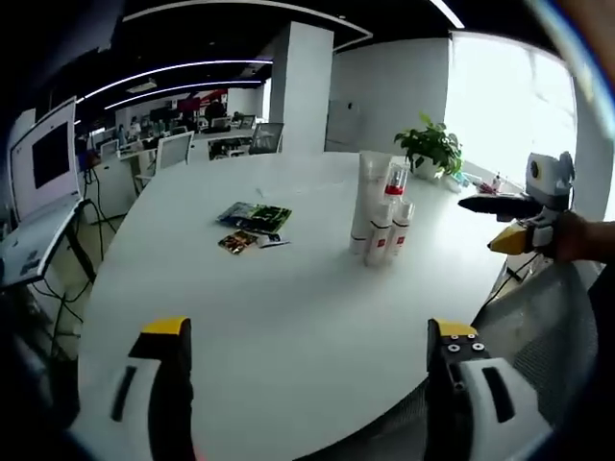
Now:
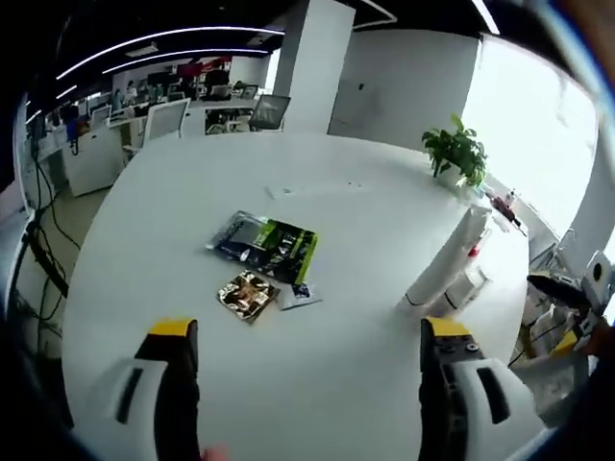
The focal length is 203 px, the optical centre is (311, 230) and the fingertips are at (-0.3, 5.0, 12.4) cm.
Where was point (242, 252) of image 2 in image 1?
[237, 221]
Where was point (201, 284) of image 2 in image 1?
[207, 241]
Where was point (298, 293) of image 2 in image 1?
[272, 239]
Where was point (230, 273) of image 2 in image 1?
[228, 232]
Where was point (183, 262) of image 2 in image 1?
[195, 234]
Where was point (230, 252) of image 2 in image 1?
[229, 222]
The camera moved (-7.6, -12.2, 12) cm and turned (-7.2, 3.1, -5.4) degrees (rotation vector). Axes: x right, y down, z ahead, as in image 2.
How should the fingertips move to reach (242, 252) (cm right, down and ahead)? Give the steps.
Match in image 1: (237, 221)
Lens distortion: small
Without the rotation = (237, 221) rotated by (7.2, -3.1, 5.4) degrees = (225, 187)
Parallax in y = 187 − 252 = -65 px
Pixels from centre = 187 − 230 = -43 px
Depth = (focal length × move down − pixels from centre × move ahead) / parallax = (203 × (-12.2) − (-43) × 12) / (-65) = (-2476.6 − (-516)) / (-65) = -1960.6 / (-65) = 30.2 cm
Right of the camera ≈ -10.7 cm
Down from the camera ≈ 3.5 cm
Offset = (right, down, depth) − fingertips = (-10.7, 3.5, 30.2) − (-0.3, 5.0, 12.4) = (-10.4, -1.5, 17.8) cm
Would the fingertips close on that exact spot? no
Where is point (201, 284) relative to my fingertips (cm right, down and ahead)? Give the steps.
Match in image 1: (207, 241)
Lens distortion: too large to triangulate
Depth ≈ 23.9 cm
Right of the camera ≈ -14.9 cm
Down from the camera ≈ 7.4 cm
Offset = (right, down, depth) − fingertips = (-14.9, 7.4, 23.9) − (-0.3, 5.0, 12.4) = (-14.6, 2.4, 11.5) cm
Would the fingertips close on that exact spot? no
